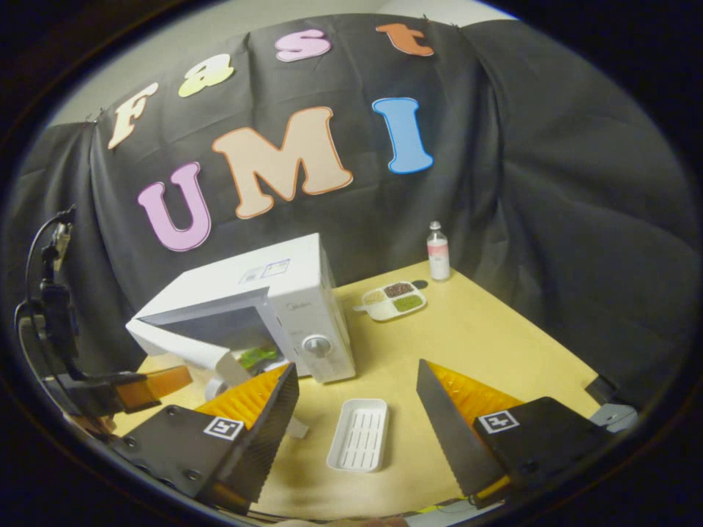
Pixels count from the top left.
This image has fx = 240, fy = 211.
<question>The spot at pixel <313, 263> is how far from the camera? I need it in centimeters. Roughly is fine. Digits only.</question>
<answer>38</answer>
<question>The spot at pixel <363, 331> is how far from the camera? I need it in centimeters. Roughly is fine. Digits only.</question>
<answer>54</answer>
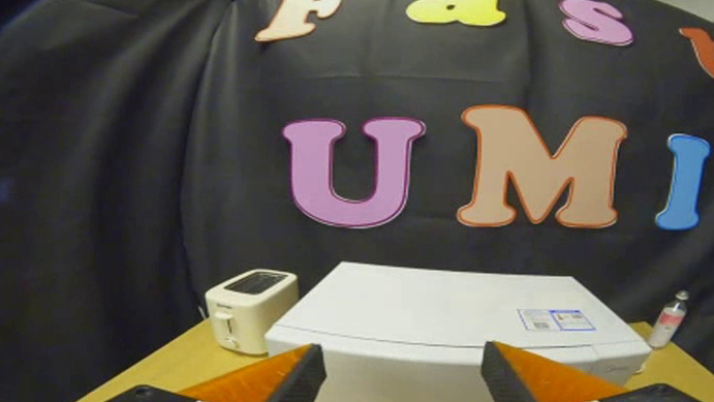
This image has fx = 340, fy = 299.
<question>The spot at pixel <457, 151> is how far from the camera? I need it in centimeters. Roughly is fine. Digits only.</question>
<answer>56</answer>
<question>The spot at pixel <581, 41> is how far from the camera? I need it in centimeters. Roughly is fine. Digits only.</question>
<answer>49</answer>
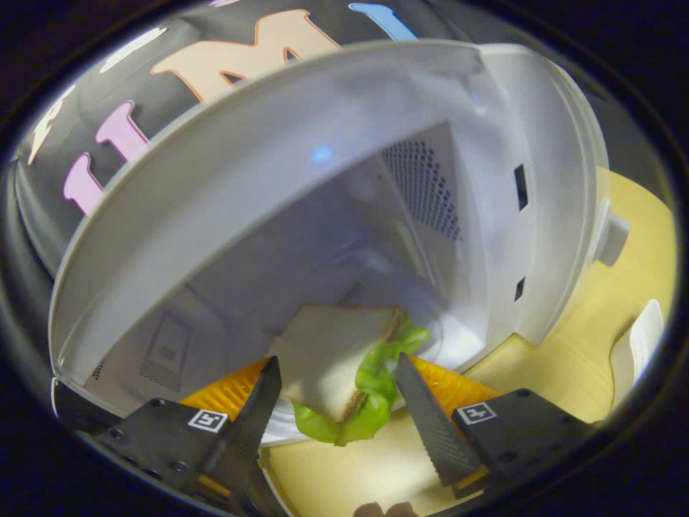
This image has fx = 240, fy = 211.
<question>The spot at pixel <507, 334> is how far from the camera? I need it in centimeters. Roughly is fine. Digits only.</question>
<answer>16</answer>
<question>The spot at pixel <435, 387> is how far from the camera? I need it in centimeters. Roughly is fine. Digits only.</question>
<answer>9</answer>
